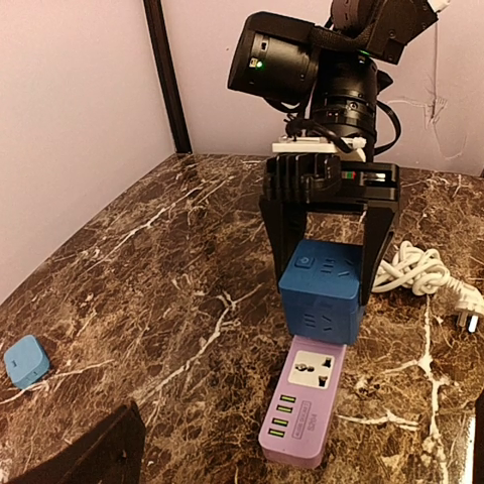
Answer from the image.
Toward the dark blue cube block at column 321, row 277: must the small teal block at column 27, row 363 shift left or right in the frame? right
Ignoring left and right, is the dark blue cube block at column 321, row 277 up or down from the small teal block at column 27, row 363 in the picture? up
